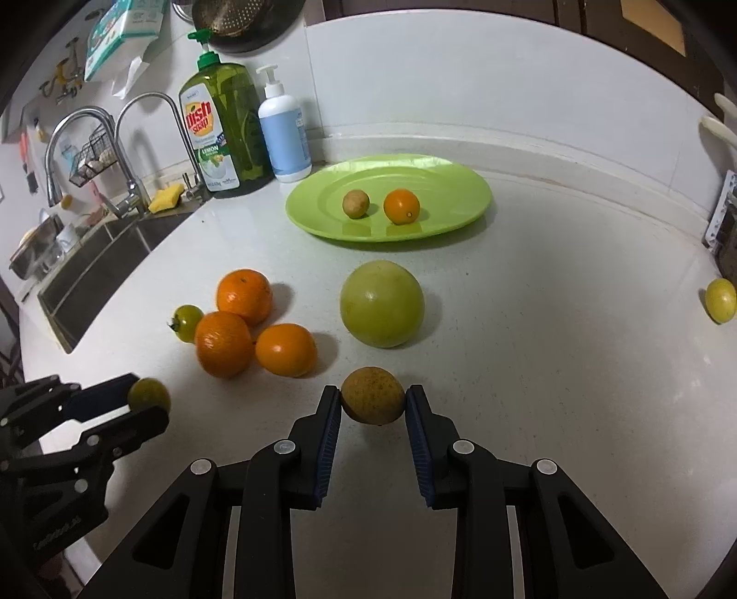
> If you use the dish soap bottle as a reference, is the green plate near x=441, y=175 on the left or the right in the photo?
right
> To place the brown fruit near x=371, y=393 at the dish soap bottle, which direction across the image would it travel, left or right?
left
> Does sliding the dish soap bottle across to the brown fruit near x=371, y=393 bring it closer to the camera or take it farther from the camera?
closer
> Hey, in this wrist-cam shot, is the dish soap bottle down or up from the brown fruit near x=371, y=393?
up
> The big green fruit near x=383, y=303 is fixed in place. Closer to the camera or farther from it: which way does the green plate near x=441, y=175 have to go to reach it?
closer
